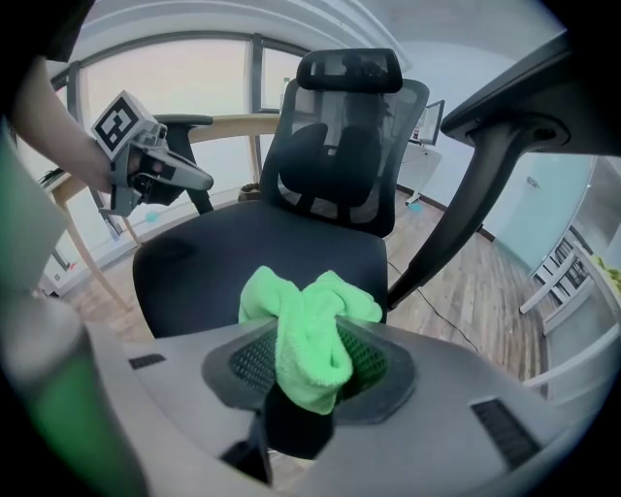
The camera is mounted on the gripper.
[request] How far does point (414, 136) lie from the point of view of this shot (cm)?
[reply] 131.0 centimetres
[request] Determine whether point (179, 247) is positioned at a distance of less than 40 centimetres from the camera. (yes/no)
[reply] yes
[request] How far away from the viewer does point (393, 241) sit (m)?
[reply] 1.029 metres
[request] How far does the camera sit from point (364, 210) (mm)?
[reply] 402 millimetres
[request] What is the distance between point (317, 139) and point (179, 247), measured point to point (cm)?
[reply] 45.7 centimetres
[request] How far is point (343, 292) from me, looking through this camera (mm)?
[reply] 110 millimetres
